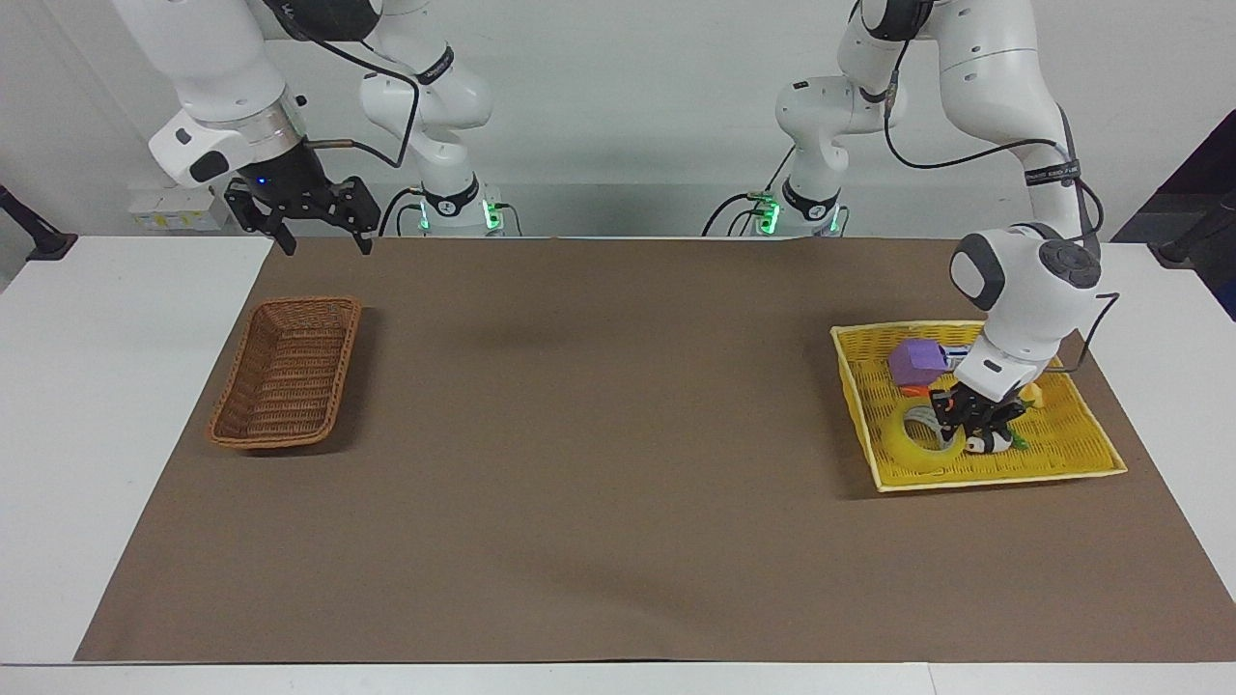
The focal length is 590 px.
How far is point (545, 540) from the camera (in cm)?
87.3
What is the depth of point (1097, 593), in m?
0.84
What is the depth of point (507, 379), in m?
1.04
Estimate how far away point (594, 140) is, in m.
1.77
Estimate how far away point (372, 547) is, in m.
0.86
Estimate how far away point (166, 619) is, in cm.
80.0
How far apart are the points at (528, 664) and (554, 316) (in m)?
0.59
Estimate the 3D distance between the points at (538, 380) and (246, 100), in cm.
62.2
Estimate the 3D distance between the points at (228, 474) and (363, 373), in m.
0.25
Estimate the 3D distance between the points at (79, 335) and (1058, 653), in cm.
165.2
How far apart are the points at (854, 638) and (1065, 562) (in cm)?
35.0
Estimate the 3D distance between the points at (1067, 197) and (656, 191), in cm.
130.0
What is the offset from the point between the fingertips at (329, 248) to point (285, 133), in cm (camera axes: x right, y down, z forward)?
3.9, -7.9, -16.5
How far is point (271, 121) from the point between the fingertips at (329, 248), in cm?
20.5
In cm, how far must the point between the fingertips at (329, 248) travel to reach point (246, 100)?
23.0
